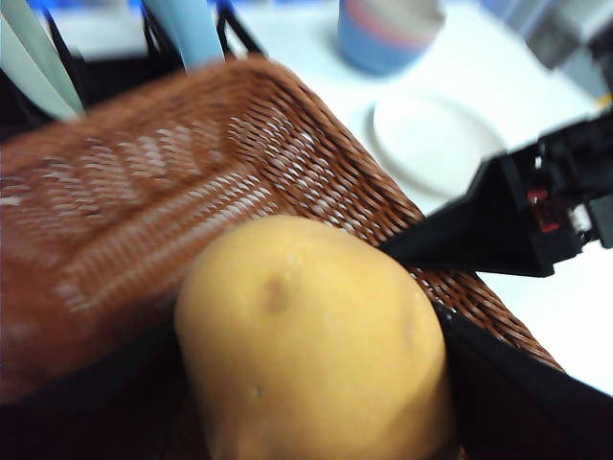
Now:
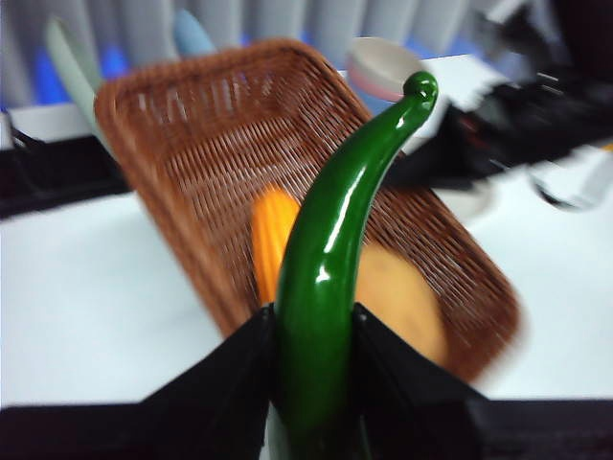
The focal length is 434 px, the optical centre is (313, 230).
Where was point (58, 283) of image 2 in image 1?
out of view
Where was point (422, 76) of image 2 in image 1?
moved
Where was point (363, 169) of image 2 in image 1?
moved
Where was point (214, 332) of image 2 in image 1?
hidden
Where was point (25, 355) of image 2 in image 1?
out of view
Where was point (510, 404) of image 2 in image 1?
on the gripper
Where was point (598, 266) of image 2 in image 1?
out of view
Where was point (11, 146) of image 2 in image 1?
out of view
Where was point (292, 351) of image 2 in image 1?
moved
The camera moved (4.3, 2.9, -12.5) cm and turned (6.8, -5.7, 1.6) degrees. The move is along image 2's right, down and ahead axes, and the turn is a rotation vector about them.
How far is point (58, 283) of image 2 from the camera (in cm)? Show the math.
Match in image 1: out of view, so can't triangulate
Depth: about 48.2 cm
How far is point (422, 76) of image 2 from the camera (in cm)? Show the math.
Match in image 1: it moved, so can't triangulate
Depth: about 14.3 cm
